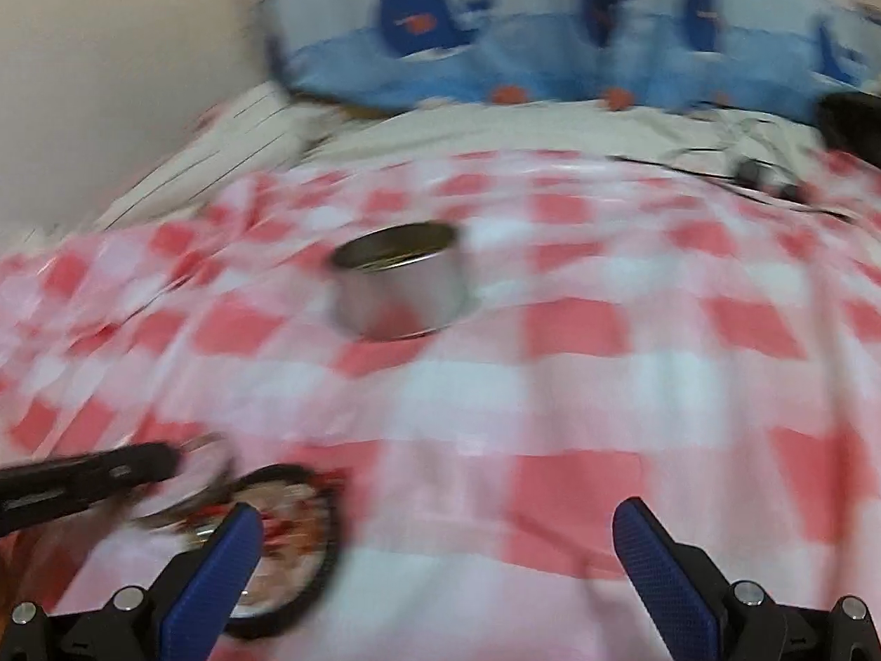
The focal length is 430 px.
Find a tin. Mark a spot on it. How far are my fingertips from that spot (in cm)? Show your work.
Where the fingertips would meet: at (442, 506), depth ≈ 12.9 cm
Tin: at (401, 292), depth ≈ 25.5 cm
Forward = object depth - fingertip depth = 25.5 - 12.9 = 12.6 cm
Right of the fingertips ≈ -2.3 cm
Down from the fingertips ≈ -9.4 cm
Total distance = √(forward² + right² + down²) = √(12.6² + (-2.3)² + (-9.4)²) = 15.9 cm
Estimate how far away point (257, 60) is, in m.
0.825
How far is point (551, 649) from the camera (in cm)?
10.8
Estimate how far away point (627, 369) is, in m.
0.189
